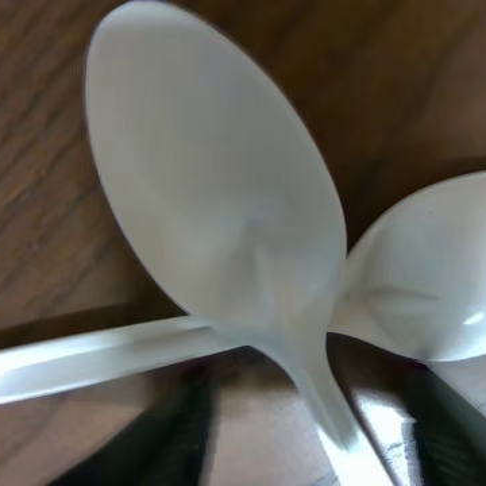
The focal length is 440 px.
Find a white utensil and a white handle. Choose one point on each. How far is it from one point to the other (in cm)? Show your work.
White utensil: at (218, 184), depth: about 7.6 cm
White handle: at (58, 365), depth: about 8.6 cm
Difference across the image: about 4.8 cm
Depth difference = 8.6 - 7.6 = 1.0 cm
Straight-line distance = sqrt(difference across the image^2 + depth difference^2) = sqrt(4.8^2 + 1.0^2) = 4.9 cm
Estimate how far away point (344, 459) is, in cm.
9.1
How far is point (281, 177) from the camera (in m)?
0.075
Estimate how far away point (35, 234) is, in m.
0.087
